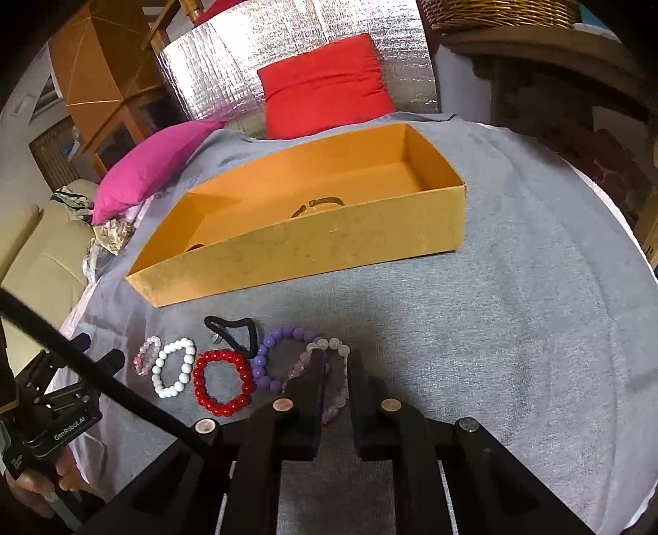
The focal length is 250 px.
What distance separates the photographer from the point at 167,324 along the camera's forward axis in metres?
0.250

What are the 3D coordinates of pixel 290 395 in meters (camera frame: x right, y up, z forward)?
(-0.015, -0.037, 0.084)

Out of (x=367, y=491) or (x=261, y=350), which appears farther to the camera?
(x=261, y=350)

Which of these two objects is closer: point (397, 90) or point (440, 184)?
point (440, 184)

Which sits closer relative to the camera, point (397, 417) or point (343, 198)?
point (397, 417)

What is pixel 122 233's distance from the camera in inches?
21.25

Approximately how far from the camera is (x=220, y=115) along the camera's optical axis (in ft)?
2.526

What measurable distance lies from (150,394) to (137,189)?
45.8 cm

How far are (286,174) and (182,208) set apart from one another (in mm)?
180

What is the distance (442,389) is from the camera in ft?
0.448

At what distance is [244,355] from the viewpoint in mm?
183

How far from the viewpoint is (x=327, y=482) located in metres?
0.117

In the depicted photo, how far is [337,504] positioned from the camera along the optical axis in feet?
0.351

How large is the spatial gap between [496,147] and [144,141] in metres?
0.877

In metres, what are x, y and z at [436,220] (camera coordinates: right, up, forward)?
(0.077, 0.052, 0.172)

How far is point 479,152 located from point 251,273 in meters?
0.353

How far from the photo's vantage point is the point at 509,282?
0.166 m
